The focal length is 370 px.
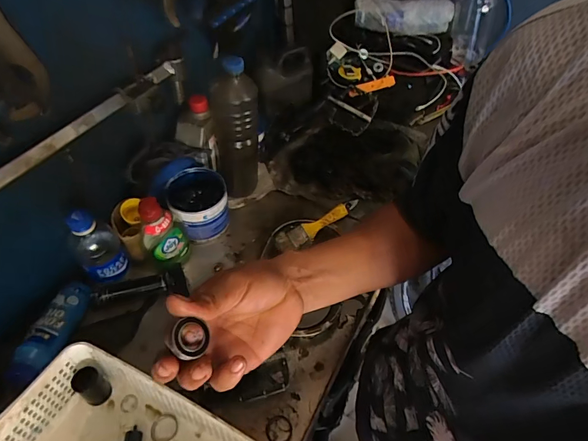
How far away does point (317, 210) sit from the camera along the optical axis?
0.728 m

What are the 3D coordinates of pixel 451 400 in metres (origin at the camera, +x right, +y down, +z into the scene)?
(0.144, 0.164, 0.341)

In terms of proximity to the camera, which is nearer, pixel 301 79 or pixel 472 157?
pixel 472 157

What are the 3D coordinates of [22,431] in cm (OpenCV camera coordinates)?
(-31.5, 24.5, 43.2)

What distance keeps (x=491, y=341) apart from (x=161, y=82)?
53.1cm

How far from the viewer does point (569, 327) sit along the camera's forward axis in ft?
0.666

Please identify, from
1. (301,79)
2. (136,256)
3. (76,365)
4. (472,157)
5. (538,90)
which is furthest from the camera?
(301,79)

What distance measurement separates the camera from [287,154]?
0.810 meters

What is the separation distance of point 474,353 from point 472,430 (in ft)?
0.324

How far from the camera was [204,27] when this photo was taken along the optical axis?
0.594 meters

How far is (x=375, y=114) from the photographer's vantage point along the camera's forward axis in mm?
823

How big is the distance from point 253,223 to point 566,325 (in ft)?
1.807

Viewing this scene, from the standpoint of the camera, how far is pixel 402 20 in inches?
37.85

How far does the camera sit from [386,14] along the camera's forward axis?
0.934m

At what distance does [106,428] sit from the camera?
0.476 m

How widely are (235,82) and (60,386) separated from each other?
0.478 meters

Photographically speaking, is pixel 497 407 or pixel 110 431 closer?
pixel 497 407

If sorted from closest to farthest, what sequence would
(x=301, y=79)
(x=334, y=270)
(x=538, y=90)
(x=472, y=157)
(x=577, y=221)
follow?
(x=577, y=221), (x=538, y=90), (x=472, y=157), (x=334, y=270), (x=301, y=79)

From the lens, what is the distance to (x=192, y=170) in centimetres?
64.9

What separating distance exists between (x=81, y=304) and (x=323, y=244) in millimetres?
389

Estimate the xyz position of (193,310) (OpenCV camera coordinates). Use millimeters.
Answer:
(-74, 65, 272)

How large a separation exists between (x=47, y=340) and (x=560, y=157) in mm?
575

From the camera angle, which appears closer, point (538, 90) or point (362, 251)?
point (538, 90)
